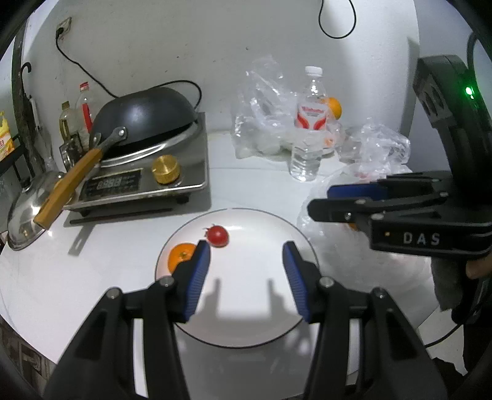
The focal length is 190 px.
How wide is the red cherry tomato, for grasping purposes in centimeters? Digits only. Answer: 3.0
In the actual world, the white plate seen at x=261, y=234 is how far from the induction cooker seen at x=148, y=182 in centimeters? Digits only. Answer: 17.8
How far does the camera sit from the induction cooker in centimeters? Digits only. Answer: 24.8
